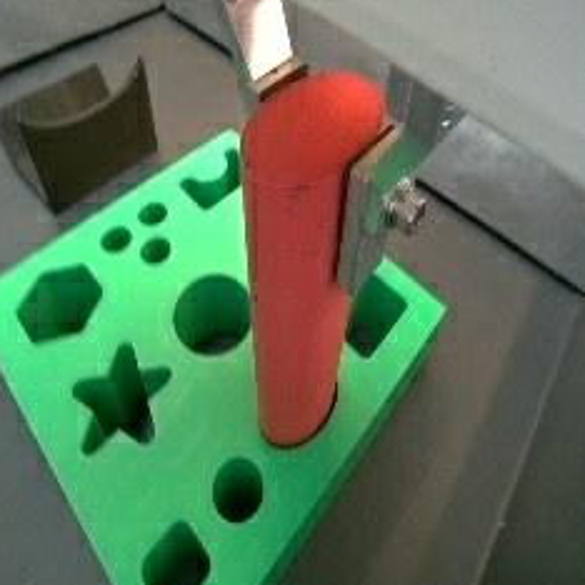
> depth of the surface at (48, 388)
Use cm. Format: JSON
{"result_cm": 22.0}
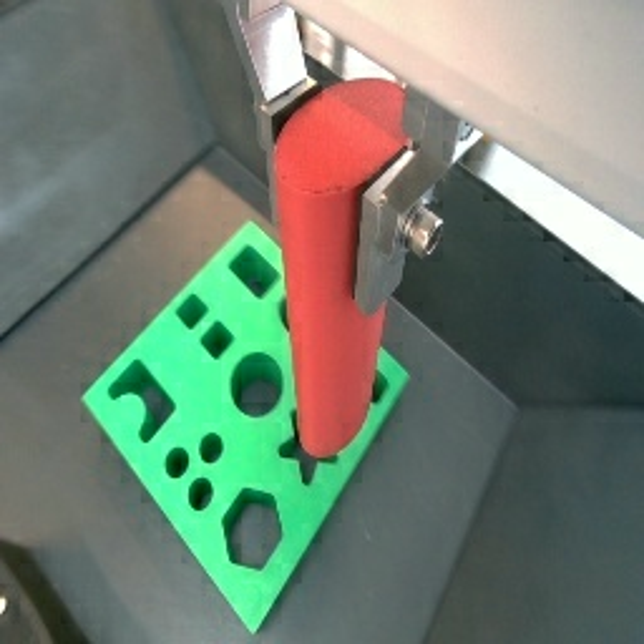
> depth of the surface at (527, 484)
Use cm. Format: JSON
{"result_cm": 38.9}
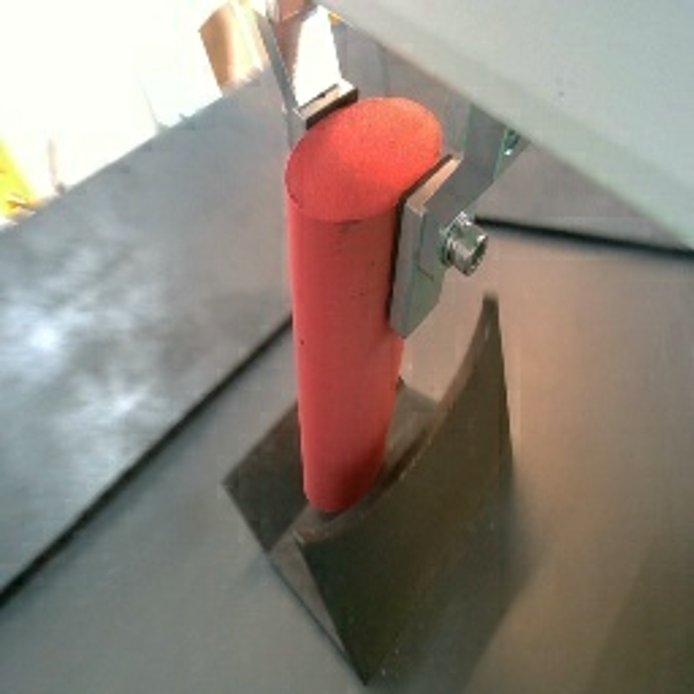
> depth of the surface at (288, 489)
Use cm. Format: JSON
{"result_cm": 24.5}
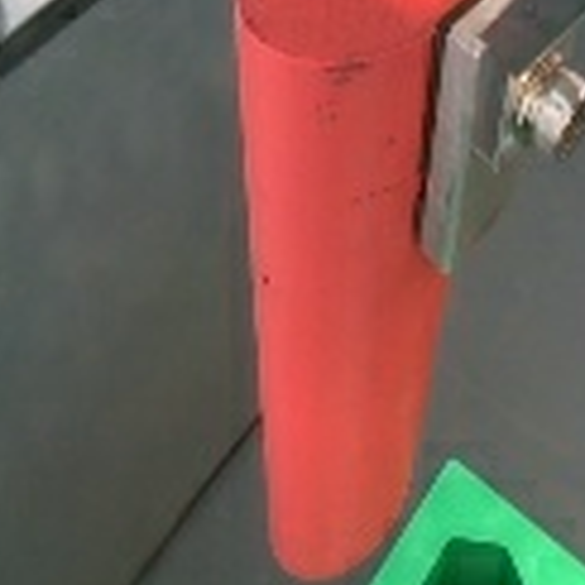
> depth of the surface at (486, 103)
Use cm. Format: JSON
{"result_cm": 11.8}
